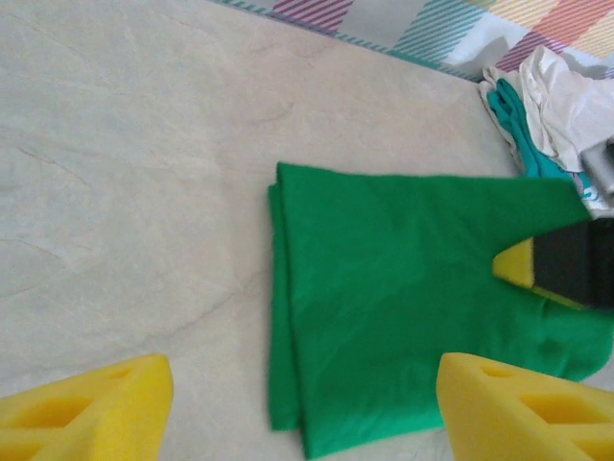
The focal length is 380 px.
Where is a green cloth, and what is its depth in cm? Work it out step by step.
Position in the image: (385, 283)
Edges: (272, 311), (577, 311)
Size in the image = 577 - 272 = 305 px
Physical size: about 22.9 cm
Depth = focal length * physical size / size in the image = 380 * 22.9 / 305 = 28.5 cm
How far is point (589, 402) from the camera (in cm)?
6.6
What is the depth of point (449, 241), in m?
0.327
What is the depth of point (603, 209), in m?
0.521
